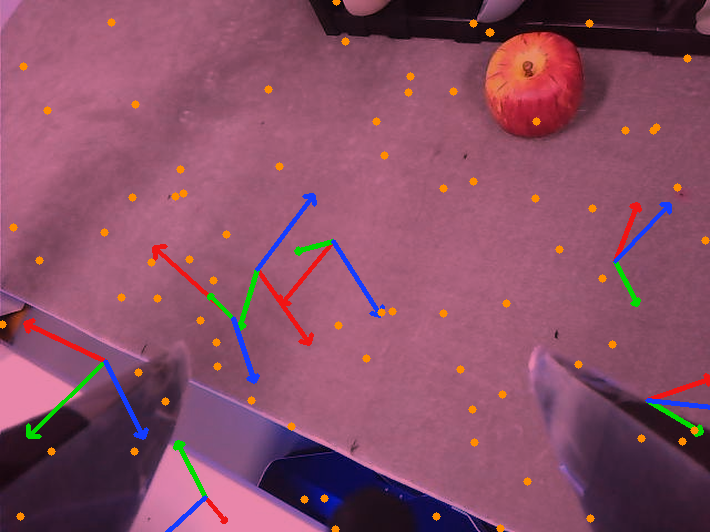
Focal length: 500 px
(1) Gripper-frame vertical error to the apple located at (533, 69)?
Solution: up: 0.073 m
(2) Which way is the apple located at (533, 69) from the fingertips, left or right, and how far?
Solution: right: 0.121 m
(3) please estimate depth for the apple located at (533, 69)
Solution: 0.358 m
